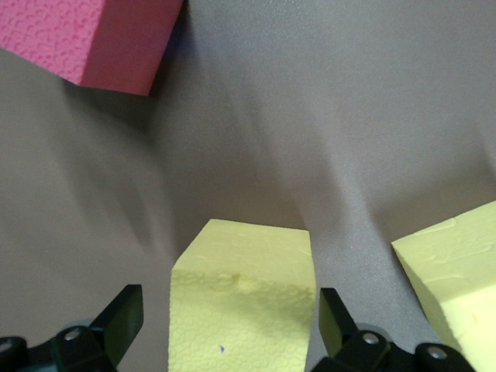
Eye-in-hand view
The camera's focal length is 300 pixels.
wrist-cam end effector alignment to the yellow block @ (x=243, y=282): 0.3 inches right and 1.2 inches up
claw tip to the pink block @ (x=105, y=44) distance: 5.4 inches
